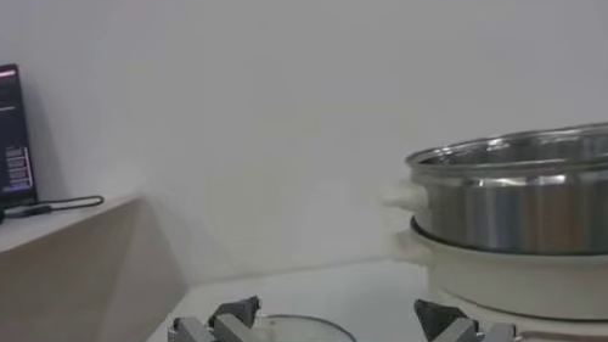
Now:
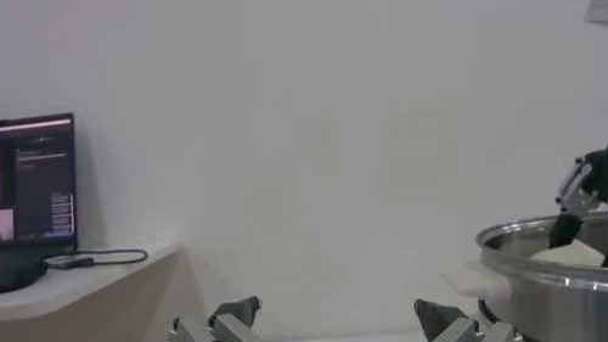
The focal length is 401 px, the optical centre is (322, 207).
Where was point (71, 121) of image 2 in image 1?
[15, 72]
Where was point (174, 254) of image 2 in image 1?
[135, 202]
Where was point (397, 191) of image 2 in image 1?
[348, 127]
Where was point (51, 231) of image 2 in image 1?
[9, 186]
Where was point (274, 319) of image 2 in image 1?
[238, 258]
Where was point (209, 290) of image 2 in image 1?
[174, 235]
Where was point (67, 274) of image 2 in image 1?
[24, 221]
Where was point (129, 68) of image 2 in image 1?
[70, 14]
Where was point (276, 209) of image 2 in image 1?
[232, 152]
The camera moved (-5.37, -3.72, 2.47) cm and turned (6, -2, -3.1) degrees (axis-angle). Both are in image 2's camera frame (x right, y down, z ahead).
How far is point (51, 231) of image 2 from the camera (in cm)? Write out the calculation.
In image 1: (9, 186)
Lens distortion: small
With the camera's turn undone = (9, 186) rotated by (-6, 2, 3.1) degrees = (32, 212)
Shift in x = 32 - 51 = -19 px
Pixels from centre = 32 - 322 = -290 px
Depth = (focal length * move right - pixels from centre * move ahead) / shift = (401 * (-5.37) - (-290) * 2.47) / (-19) = (-2153.37 - (-716.3)) / (-19) = -1437.07 / (-19) = 75.6 cm
